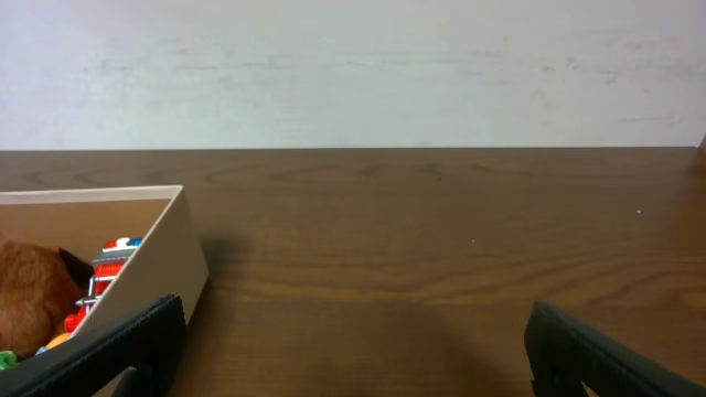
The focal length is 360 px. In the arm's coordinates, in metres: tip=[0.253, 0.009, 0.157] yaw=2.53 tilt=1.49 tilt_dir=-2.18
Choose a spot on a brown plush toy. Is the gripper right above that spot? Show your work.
Brown plush toy: at (40, 290)
Spot straight below the gripper: below the image
Error right in the image ≈ -0.229 m
Error up in the image ≈ 0.123 m
Image right, in the arm's axes = (cos(yaw), sin(yaw)) = (cos(2.53), sin(2.53)) = (-0.819, 0.574)
Image up, in the arm's axes = (-sin(yaw), cos(yaw)) = (-0.574, -0.819)
Move = error right * image right + error up * image up = -0.229 * (-0.819, 0.574) + 0.123 * (-0.574, -0.819) = (0.117, -0.232) m
Goal = tip + move = (0.253, 0.009) + (0.117, -0.232) = (0.370, -0.223) m
Distance to move = sqrt(0.117^2 + (-0.232)^2) = 0.260 m
Lined up (within 0.02 m)? 0.260 >= 0.02, so no
